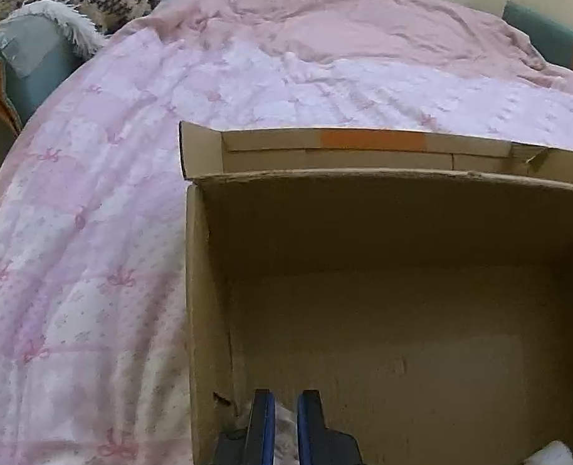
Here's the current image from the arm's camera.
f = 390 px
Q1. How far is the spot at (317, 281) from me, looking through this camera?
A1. Looks like 24.4 cm.

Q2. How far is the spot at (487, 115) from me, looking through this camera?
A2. Looks like 59.9 cm.

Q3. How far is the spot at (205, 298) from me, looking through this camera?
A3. Looks like 15.3 cm.

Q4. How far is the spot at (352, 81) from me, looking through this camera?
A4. Looks like 66.6 cm.

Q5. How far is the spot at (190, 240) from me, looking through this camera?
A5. Looks like 14.2 cm.

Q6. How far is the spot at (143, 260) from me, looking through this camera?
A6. Looks like 29.9 cm.

